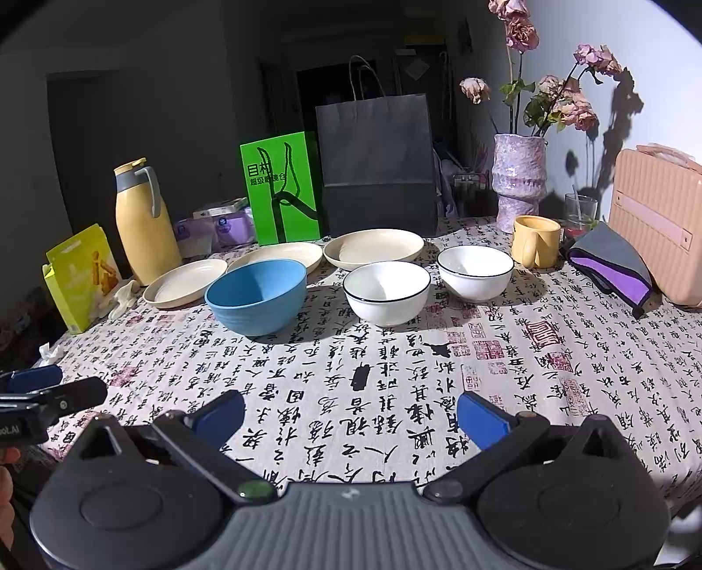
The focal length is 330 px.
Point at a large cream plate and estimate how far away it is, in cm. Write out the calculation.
Pixel: (349, 252)
Opposite edges: (324, 255), (423, 239)
Span in the image = sqrt((423 - 324)^2 + (255 - 239)^2) = 100 px
Physical span: about 20.4 cm
Distance = focal length * physical span / span in the image = 330 * 20.4 / 100 = 67.3 cm
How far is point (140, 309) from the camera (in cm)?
61.5
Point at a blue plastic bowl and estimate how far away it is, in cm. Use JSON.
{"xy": [249, 313], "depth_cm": 39.9}
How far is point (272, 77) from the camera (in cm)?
327.7
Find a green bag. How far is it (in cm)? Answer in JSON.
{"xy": [281, 167], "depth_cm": 72.8}
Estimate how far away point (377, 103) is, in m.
0.612
